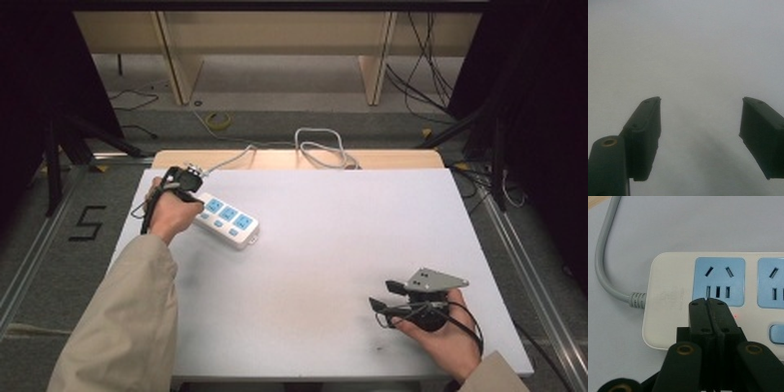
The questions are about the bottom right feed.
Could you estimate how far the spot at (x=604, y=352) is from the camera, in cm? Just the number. 17.5
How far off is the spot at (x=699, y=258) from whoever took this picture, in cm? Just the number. 15.0
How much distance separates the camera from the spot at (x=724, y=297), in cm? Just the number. 13.8
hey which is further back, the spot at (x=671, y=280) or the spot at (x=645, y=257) spot at (x=645, y=257)
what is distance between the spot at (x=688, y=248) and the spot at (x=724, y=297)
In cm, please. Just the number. 6.9
